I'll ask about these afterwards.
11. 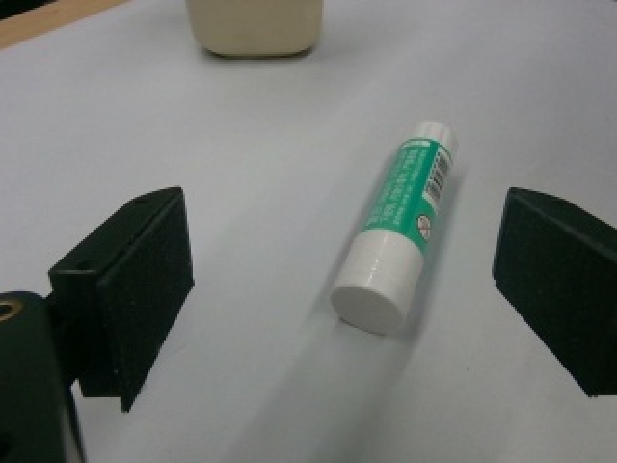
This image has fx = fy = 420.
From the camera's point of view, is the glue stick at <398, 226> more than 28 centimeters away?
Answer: No
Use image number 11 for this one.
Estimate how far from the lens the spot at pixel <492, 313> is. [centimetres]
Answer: Approximately 14.9 centimeters
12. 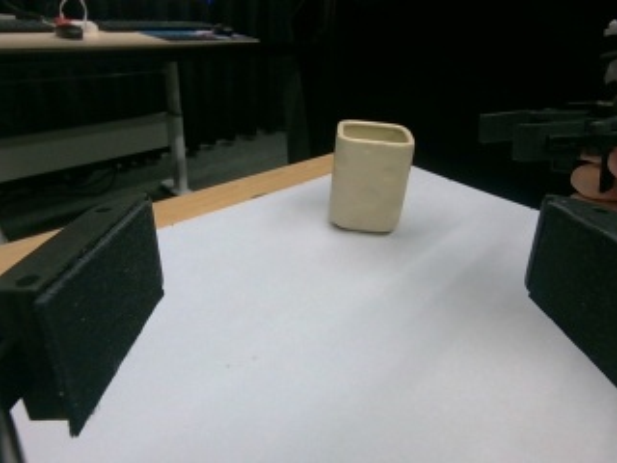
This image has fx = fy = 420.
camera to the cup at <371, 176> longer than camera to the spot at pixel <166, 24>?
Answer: No
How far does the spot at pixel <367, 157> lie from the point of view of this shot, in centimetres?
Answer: Approximately 43.0 centimeters
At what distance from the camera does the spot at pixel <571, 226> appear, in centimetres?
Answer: Approximately 8.8 centimeters
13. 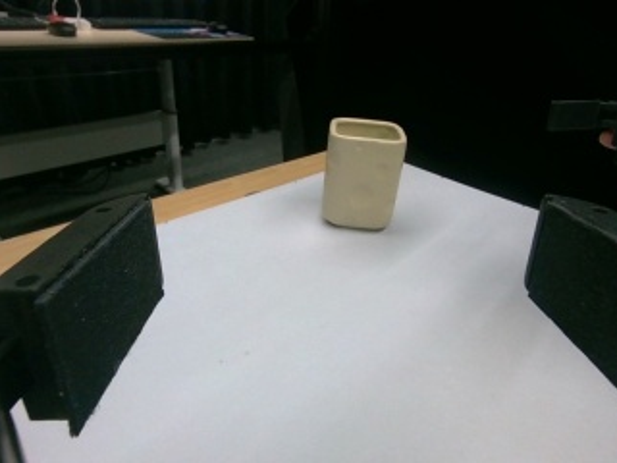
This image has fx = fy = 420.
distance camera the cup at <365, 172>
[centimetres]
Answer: Approximately 44.2 centimeters
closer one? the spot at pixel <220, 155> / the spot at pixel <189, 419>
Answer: The spot at pixel <189, 419>
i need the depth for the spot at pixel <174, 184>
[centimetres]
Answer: Approximately 193.7 centimeters
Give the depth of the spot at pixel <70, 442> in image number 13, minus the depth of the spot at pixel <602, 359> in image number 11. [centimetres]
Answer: 16.8 centimeters
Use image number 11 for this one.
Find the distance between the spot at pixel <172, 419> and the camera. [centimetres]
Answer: Approximately 12.7 centimeters
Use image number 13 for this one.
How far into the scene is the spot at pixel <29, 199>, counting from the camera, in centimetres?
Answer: Approximately 188.7 centimeters
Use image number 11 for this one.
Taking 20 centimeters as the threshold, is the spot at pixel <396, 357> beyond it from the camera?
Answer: No
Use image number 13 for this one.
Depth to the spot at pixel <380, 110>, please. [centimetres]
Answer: Approximately 121.9 centimeters
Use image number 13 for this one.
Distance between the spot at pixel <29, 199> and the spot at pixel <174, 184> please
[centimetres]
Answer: Approximately 64.1 centimeters
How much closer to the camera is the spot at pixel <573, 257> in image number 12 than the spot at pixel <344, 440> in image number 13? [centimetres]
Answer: 16.7 centimeters
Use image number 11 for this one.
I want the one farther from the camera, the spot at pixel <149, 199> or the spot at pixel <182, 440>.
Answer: The spot at pixel <182, 440>
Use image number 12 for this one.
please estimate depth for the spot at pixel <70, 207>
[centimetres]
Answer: Approximately 186.2 centimeters
